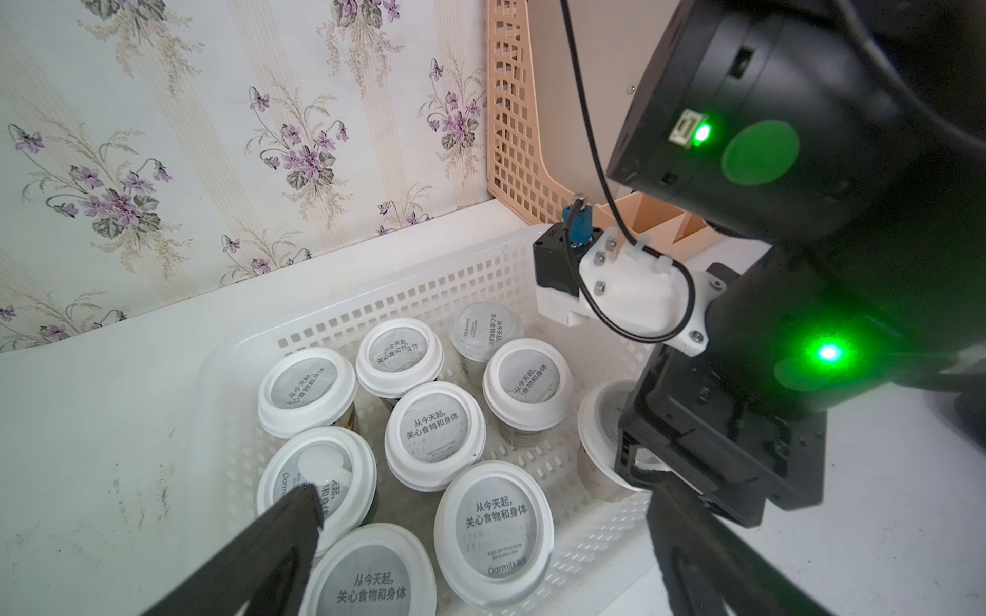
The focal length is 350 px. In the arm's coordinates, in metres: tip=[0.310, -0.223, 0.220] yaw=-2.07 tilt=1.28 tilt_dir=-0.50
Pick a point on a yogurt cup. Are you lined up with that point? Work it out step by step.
Yogurt cup: at (494, 527)
Where the gripper would land, going straight down: (487, 588)
Offset right in the image ≈ 0.004 m
Offset up in the image ≈ 0.027 m
Image right, in the arm's axes = (cos(yaw), sin(yaw)) = (cos(-2.07), sin(-2.07)) = (-0.479, -0.878)
Image up, in the arm's axes = (-sin(yaw), cos(yaw)) = (0.878, -0.479)
Move = offset right × image right + offset up × image up = 0.004 × (-0.479, -0.878) + 0.027 × (0.878, -0.479) = (0.022, -0.016) m
New position = tip + move = (0.310, -0.223) + (0.022, -0.016) = (0.332, -0.239) m
Distance to move = √(0.022² + (-0.016)²) = 0.027 m
Lined up (within 0.02 m)? 0.027 ≥ 0.02, so no
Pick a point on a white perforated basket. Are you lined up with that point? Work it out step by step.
White perforated basket: at (221, 437)
Where the gripper would land, going straight down: (487, 588)
Offset right in the image ≈ -0.172 m
Offset up in the image ≈ 0.073 m
Image right, in the arm's axes = (cos(yaw), sin(yaw)) = (cos(-2.07), sin(-2.07)) = (-0.479, -0.878)
Image up, in the arm's axes = (-sin(yaw), cos(yaw)) = (0.878, -0.479)
Move = offset right × image right + offset up × image up = -0.172 × (-0.479, -0.878) + 0.073 × (0.878, -0.479) = (0.146, 0.116) m
New position = tip + move = (0.310, -0.223) + (0.146, 0.116) = (0.456, -0.107) m
Distance to move = √(0.146² + 0.116²) = 0.186 m
Lined up (within 0.02 m)? 0.186 ≥ 0.02, so no
